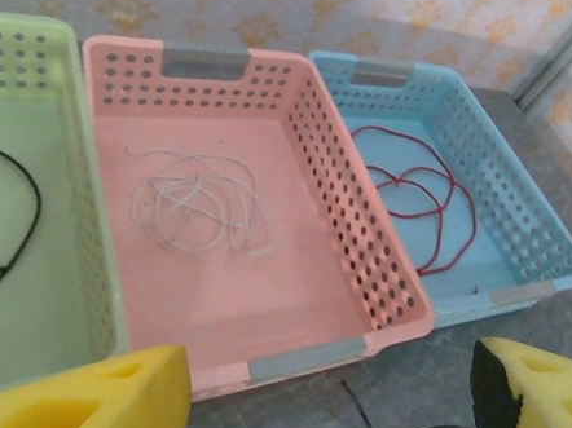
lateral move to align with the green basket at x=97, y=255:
left 14 cm
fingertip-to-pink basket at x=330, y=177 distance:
38 cm
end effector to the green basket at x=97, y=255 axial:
19 cm
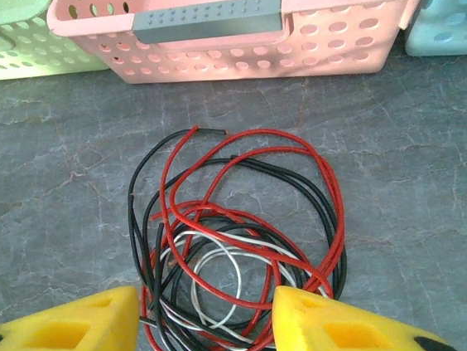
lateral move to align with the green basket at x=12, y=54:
left 16 cm
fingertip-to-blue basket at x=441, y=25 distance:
19 cm
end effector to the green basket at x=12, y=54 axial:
21 cm
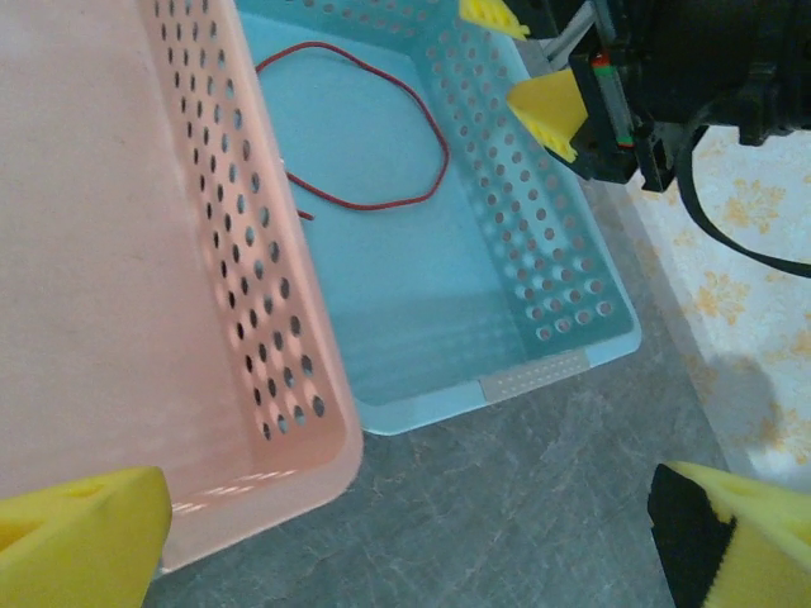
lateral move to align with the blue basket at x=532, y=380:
right 6 cm
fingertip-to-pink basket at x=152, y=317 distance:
17 cm
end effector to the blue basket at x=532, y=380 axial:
12 cm
